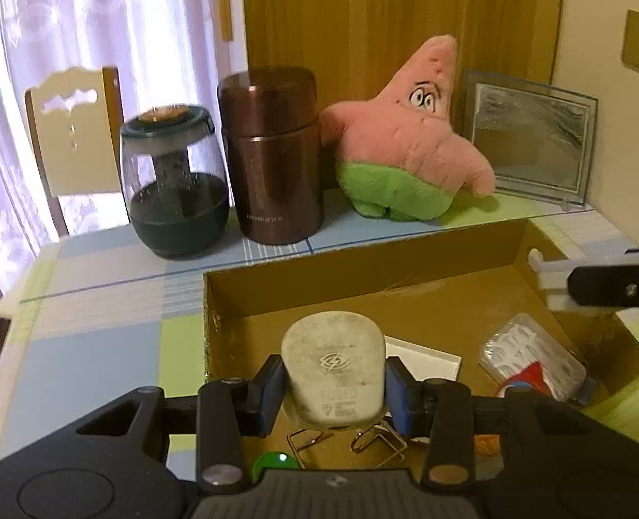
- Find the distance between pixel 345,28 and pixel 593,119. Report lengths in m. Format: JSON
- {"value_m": 0.39}
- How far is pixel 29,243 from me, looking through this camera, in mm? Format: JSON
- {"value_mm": 1257}
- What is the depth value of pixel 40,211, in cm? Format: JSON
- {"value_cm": 118}
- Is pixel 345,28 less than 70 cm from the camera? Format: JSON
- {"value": true}
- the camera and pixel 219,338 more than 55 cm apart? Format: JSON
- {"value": false}
